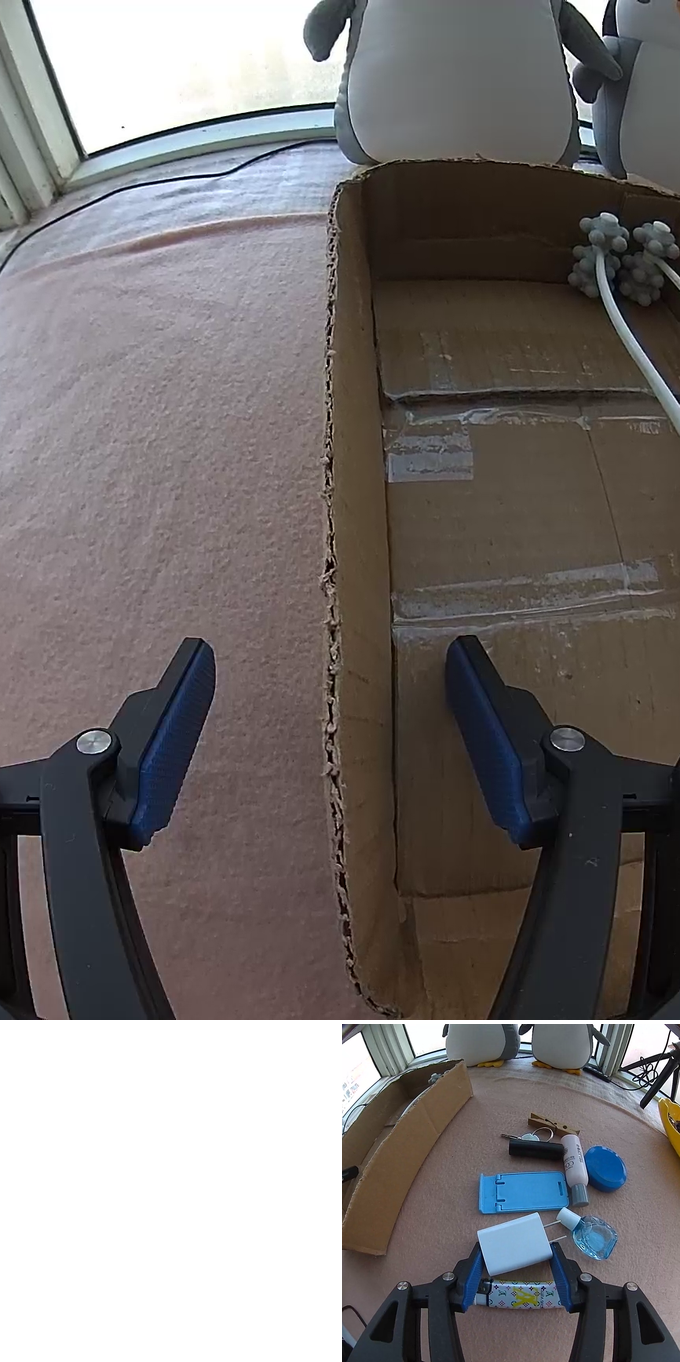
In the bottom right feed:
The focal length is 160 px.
Would you say the spot at [428, 1290] lies more than 0.2 m from where the camera is? Yes or no?
Answer: No.
What's the camera's distance to the patterned lighter near [518, 1294]? Use meters.
Answer: It's roughly 0.100 m from the lens.
How much distance separates the camera from the white usb charger near [513, 1245]? Use meters.
Answer: It's 0.103 m away.
What depth would a depth sensor at the camera report for the pink cloth near [646, 1258]? Use meters.
Answer: Around 0.108 m.
Depth of the spot at [416, 1216] from the viewer? Use meters.
Answer: Maybe 0.140 m.
Estimate the extra distance from the camera to the spot at [591, 1159] compared with the spot at [493, 1341]. Use meters.
Answer: Close to 0.048 m.
